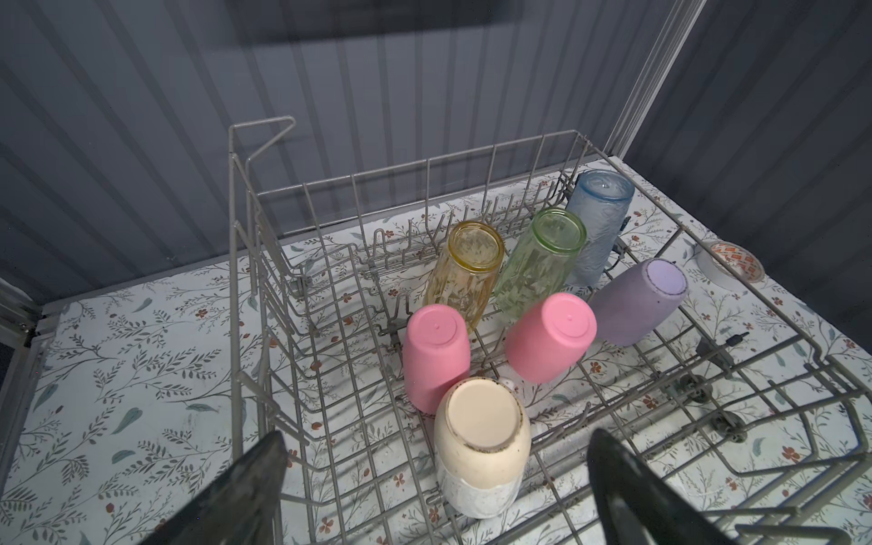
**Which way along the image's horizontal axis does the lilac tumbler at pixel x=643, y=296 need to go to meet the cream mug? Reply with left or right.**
Left

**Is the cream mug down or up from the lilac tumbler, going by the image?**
Down

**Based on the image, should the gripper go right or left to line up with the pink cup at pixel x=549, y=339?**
Right

